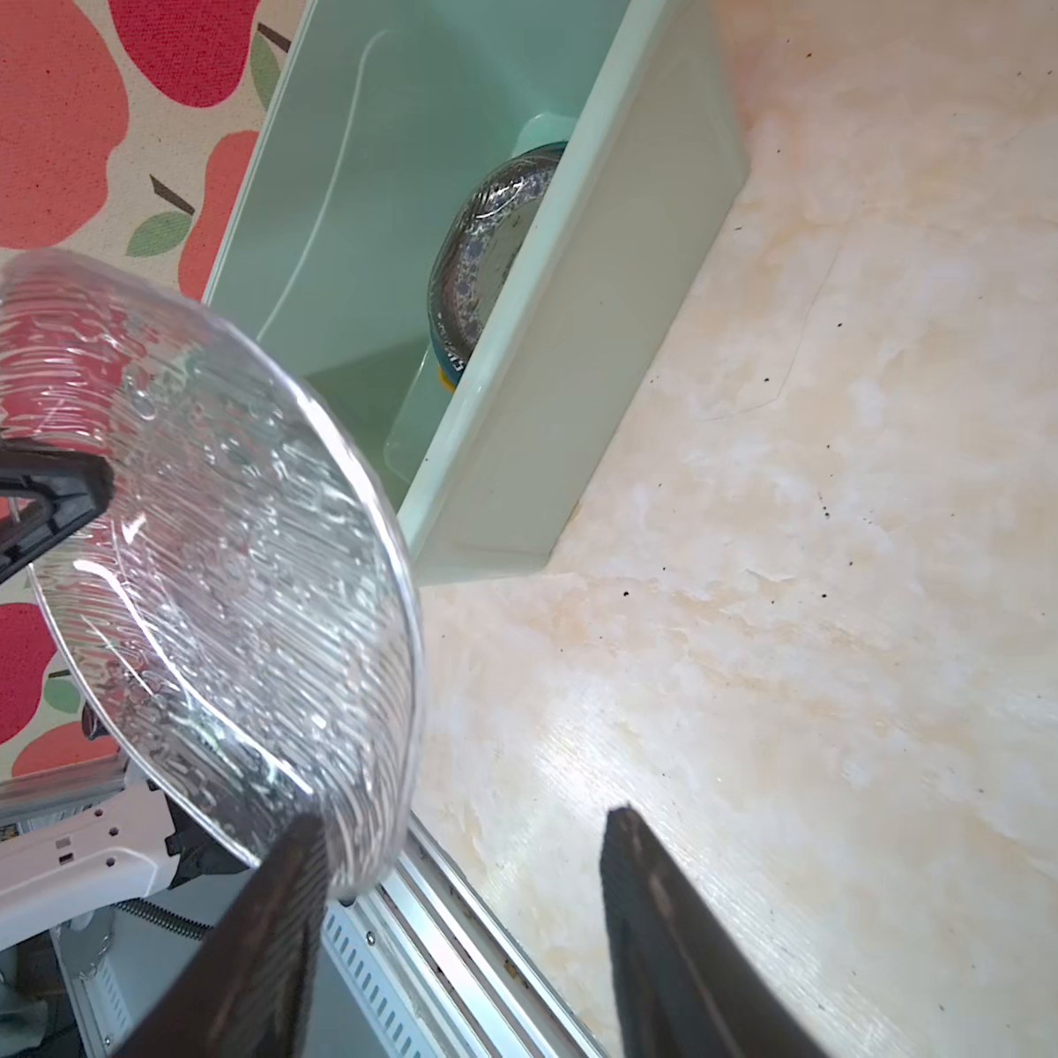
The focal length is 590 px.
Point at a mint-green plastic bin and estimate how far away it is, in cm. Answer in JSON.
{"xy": [420, 90], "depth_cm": 42.7}
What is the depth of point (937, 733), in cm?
29.8
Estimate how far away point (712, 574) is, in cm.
37.1
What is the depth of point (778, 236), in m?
0.369
